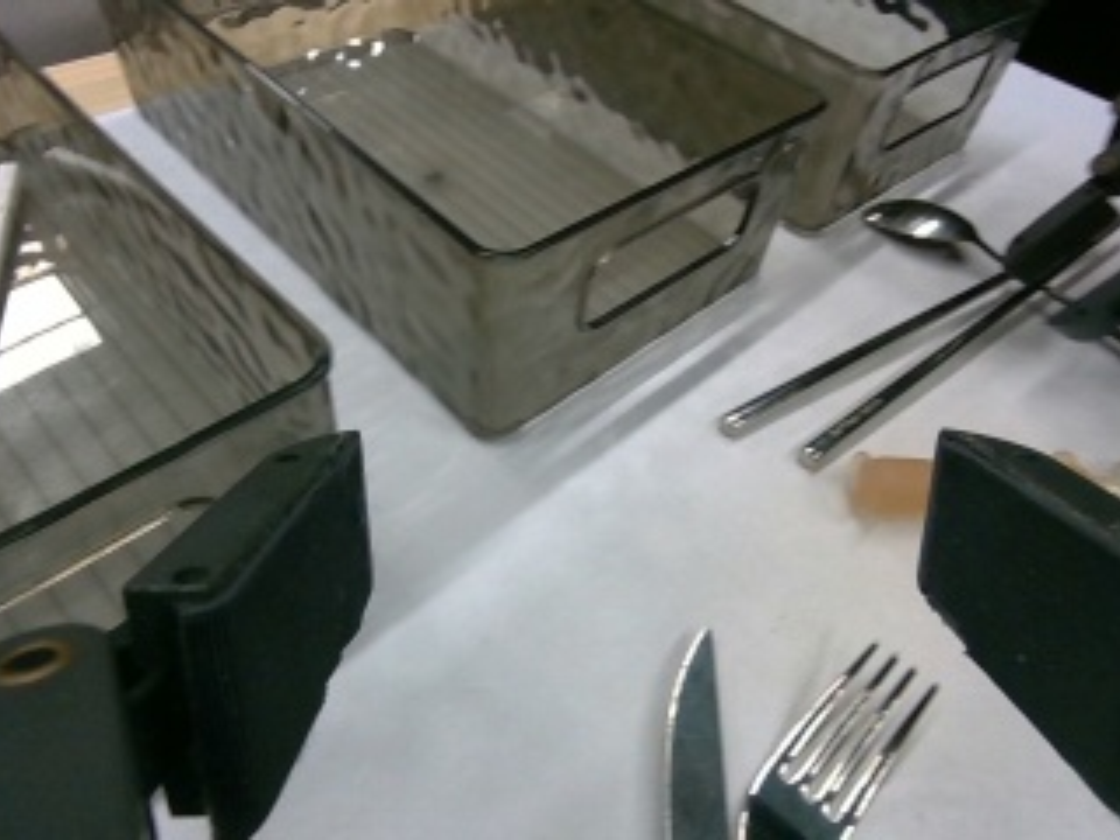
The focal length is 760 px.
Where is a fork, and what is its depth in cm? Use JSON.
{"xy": [827, 768], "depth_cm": 19.2}
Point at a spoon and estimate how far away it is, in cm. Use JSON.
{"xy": [918, 222], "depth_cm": 34.6}
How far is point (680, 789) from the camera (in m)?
0.180
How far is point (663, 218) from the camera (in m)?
0.229
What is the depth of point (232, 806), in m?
0.068
